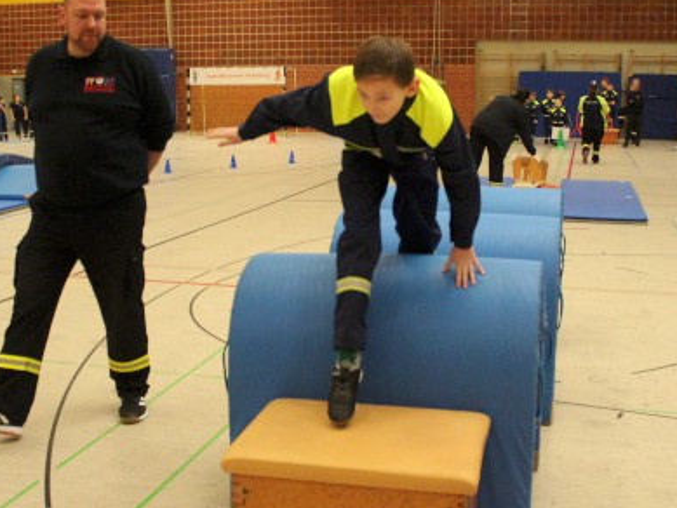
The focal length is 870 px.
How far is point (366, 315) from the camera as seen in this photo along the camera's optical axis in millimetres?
2929

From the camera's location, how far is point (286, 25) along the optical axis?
1014 inches

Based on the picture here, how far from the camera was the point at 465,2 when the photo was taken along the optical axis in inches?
956

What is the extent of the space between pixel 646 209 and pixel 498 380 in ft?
27.5

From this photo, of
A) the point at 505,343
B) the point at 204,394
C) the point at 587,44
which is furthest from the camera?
the point at 587,44

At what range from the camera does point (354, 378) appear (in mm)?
2743

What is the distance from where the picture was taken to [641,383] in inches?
173

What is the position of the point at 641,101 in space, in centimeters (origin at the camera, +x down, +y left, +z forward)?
(-373, -742, 2108)

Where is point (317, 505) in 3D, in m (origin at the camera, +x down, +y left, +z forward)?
(0.70, 0.06, 2.49)

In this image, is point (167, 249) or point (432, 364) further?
point (167, 249)

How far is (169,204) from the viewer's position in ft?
36.7

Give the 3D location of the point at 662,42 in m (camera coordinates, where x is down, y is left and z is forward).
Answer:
(-5.76, -8.83, 23.39)

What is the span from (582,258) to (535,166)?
3.91m

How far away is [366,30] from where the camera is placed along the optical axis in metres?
25.0

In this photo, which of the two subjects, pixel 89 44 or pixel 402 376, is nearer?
pixel 402 376

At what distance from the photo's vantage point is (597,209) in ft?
32.6

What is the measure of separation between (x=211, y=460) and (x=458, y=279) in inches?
51.9

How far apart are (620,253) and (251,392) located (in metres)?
5.48

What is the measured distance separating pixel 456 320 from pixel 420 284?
0.20 m

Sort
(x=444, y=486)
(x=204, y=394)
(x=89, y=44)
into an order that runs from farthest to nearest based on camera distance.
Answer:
(x=204, y=394), (x=89, y=44), (x=444, y=486)

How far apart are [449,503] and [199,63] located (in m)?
25.6

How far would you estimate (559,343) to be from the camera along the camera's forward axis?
509cm

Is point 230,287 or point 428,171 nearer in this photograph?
point 428,171
